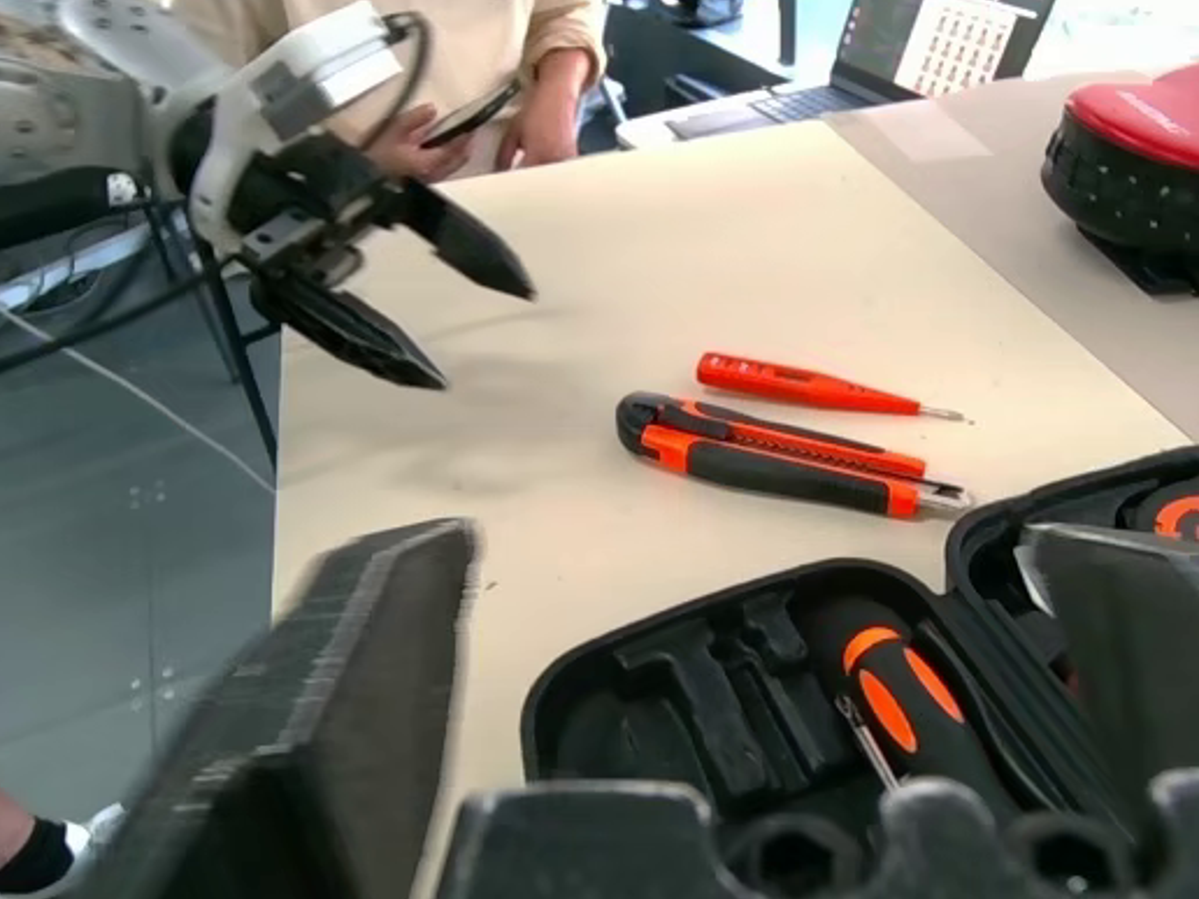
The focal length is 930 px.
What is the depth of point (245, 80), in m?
0.33
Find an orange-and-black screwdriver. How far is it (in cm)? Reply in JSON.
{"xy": [870, 660], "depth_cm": 28.6}
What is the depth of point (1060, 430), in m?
0.41
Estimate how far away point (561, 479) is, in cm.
39.7
